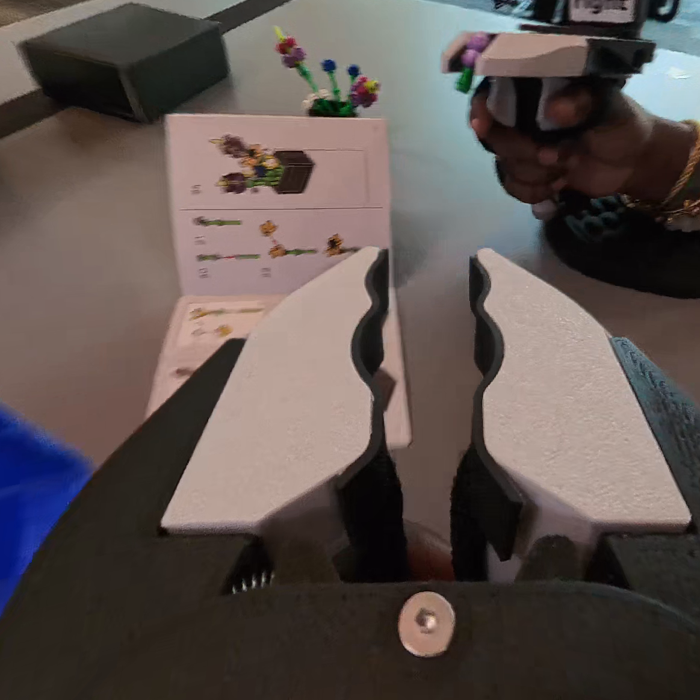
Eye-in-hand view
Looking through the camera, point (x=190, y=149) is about 27.5 cm away.
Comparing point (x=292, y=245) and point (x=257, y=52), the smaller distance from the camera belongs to point (x=292, y=245).
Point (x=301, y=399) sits 8.5 cm from the camera.
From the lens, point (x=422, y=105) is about 43.9 cm away.
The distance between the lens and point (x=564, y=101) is 20.2 cm.
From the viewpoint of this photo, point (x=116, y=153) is 39.2 cm away.
